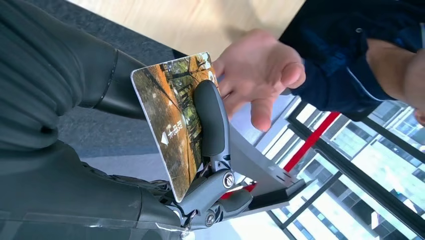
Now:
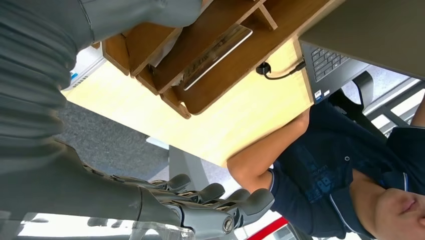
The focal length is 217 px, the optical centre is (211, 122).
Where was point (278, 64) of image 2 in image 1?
out of view
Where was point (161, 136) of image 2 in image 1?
[173, 44]
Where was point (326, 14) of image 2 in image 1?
out of view
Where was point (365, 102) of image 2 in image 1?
out of view
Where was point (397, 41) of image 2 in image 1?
out of view
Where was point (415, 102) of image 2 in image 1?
out of view
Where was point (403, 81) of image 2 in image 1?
out of view
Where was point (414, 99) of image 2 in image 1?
out of view
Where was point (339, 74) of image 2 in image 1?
out of view
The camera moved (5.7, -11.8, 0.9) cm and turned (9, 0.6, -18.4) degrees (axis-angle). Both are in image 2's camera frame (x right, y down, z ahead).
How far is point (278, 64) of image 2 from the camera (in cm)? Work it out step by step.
In image 1: out of view, so can't triangulate
Depth by eye: about 37.0 cm
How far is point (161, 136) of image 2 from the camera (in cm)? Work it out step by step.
In image 1: (173, 44)
Lens distortion: small
Without the rotation = (173, 44) rotated by (-9, -0.6, 18.4) degrees = (193, 72)
Shift in y = 72 - 136 = -64 px
Pixels from centre = 72 - 122 = -50 px
Depth = (focal length * move down - pixels from centre * move ahead) / shift = (217 * (-11.8) - (-50) * 0.9) / (-64) = (-2560.6 - (-45)) / (-64) = -2515.6 / (-64) = 39.3 cm
